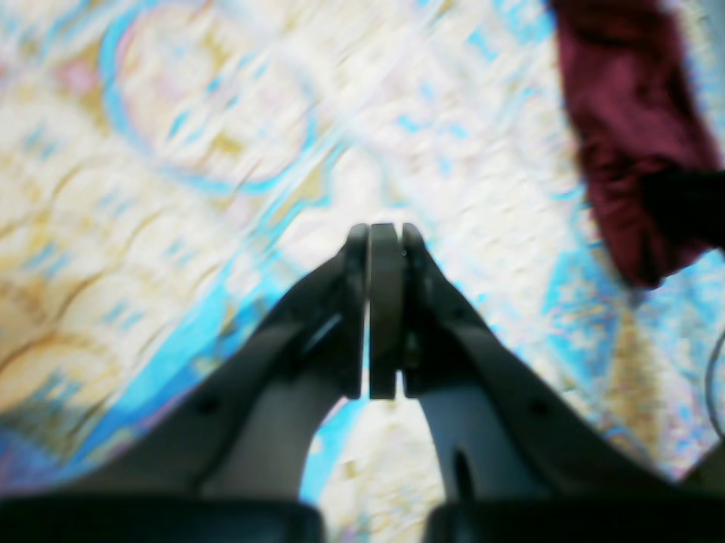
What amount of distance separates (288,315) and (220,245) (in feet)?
0.313

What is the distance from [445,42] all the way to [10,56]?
0.225 m

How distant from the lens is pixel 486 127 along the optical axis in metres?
0.273

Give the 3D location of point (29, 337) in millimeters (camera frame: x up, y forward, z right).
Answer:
(-21, 134, -105)

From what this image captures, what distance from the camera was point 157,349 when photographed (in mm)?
152

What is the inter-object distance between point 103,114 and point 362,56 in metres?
0.133

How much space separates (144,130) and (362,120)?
0.343 ft

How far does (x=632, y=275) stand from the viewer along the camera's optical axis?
335 mm

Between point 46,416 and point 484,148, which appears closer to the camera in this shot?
point 46,416

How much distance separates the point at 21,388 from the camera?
131mm

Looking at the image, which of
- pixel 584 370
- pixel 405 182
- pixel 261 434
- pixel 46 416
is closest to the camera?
pixel 261 434

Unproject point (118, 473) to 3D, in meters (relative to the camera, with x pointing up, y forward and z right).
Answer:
(-0.026, 0.054, -0.031)

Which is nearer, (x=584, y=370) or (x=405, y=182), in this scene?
(x=405, y=182)

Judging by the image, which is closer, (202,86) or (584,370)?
(202,86)

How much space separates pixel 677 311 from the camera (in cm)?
37.8

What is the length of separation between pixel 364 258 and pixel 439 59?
0.212 meters

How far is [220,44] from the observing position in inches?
7.25

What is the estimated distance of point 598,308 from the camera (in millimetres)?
308

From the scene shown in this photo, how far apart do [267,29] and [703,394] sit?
476 mm

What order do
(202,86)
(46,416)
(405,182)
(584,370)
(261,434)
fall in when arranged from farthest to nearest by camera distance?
(584,370)
(405,182)
(202,86)
(46,416)
(261,434)

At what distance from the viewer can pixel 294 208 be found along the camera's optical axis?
0.189m

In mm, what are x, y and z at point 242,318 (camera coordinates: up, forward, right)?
(-19, 169, -49)

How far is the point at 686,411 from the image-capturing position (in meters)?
0.352
